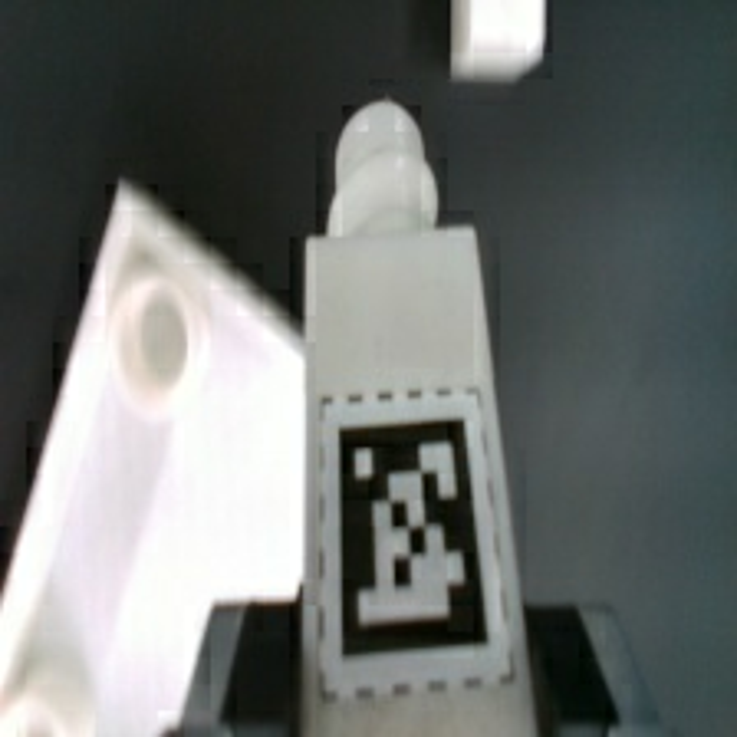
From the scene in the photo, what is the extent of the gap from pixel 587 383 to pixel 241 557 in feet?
0.557

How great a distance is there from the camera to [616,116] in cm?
24.2

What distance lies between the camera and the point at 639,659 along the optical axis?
266 millimetres

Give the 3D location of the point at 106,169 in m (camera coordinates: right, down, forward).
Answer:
(-0.112, -0.046, 0.220)

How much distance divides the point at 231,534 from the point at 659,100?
228 millimetres

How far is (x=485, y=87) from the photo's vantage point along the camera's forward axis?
234 mm

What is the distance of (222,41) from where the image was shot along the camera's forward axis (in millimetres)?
221

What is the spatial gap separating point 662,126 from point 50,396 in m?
0.284

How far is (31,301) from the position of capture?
0.222 meters

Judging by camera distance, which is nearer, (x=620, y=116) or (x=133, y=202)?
(x=133, y=202)

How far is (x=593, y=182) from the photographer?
244 mm

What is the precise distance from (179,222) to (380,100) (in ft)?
0.303

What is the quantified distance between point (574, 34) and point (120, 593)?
0.248 metres

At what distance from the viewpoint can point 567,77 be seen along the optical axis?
237 millimetres

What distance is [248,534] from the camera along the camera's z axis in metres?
0.237

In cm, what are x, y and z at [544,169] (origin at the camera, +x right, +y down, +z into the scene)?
(7.9, -5.0, 24.0)

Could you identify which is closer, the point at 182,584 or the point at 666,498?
the point at 182,584

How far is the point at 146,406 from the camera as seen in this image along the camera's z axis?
0.228 metres

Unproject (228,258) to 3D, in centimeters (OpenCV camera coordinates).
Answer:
(-6.4, -2.6, 22.8)

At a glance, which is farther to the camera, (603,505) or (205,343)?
(603,505)

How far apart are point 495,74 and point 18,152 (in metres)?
0.205
